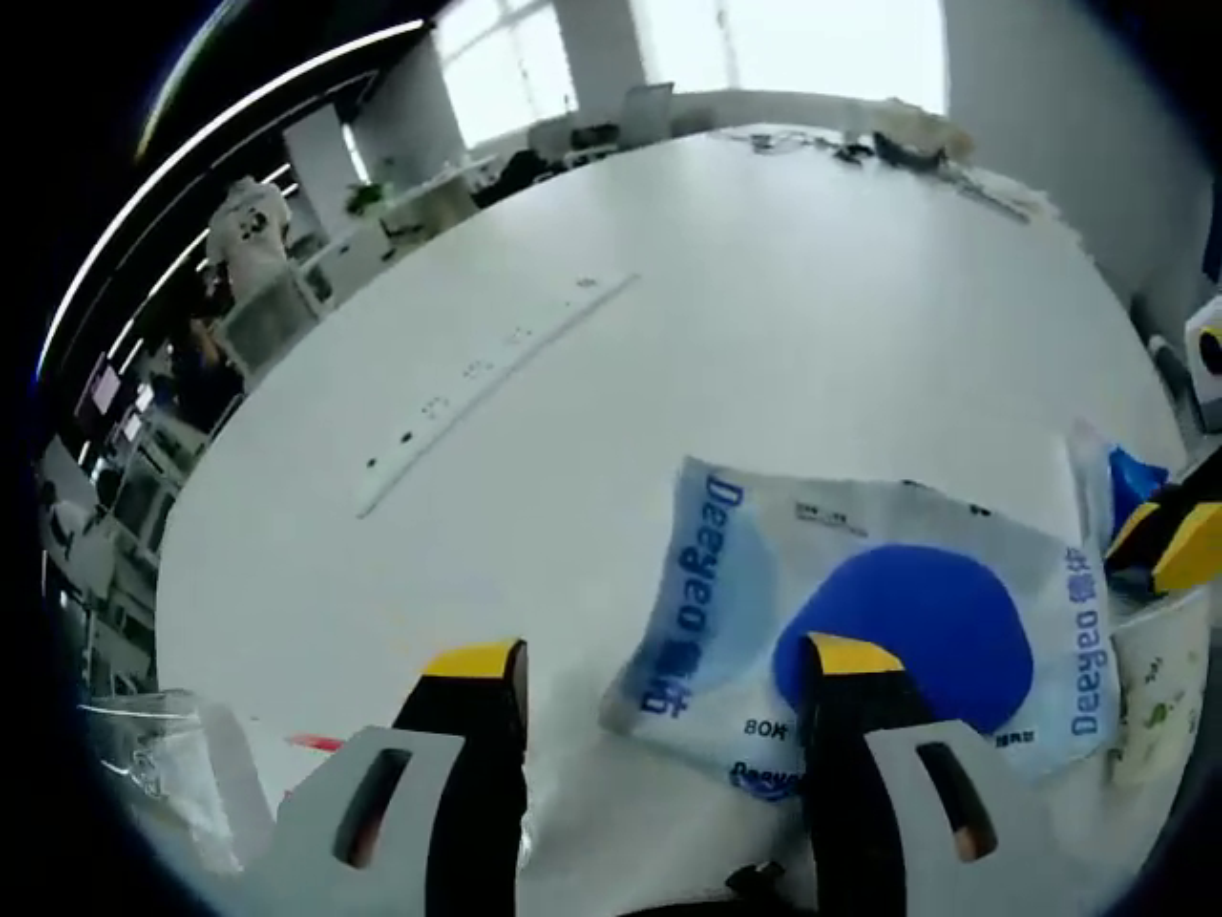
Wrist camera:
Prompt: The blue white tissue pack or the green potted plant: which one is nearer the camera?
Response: the blue white tissue pack

